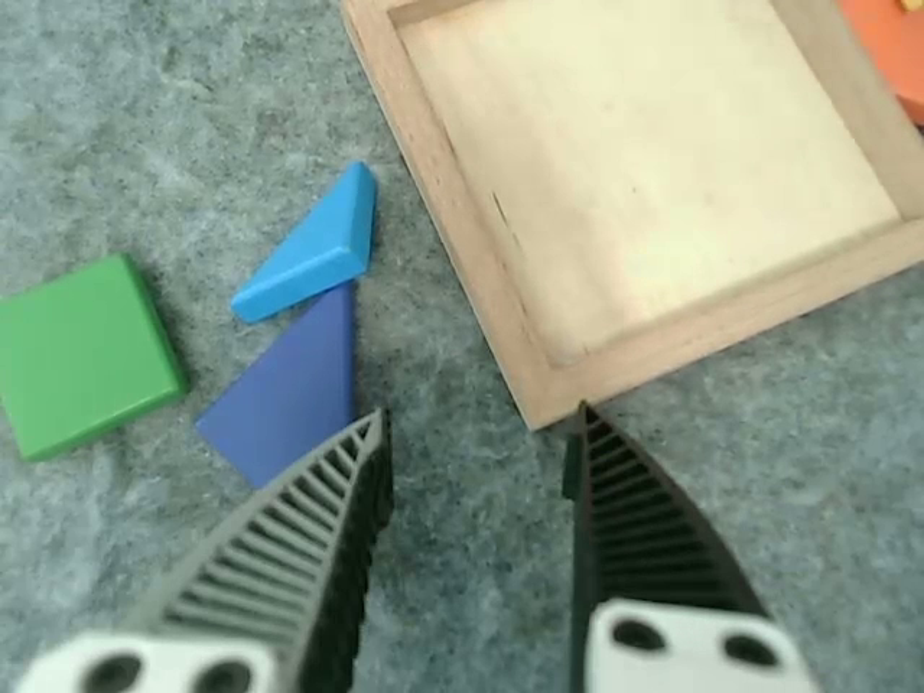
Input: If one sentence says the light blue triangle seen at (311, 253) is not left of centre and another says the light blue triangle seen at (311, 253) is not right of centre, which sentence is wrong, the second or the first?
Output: the first
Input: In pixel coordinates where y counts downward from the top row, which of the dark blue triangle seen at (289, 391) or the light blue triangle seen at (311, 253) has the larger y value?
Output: the dark blue triangle
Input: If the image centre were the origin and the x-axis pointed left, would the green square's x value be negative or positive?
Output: positive
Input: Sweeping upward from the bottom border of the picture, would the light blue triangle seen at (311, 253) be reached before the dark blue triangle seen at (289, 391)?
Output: no
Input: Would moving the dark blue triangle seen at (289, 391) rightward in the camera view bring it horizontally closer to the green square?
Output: no
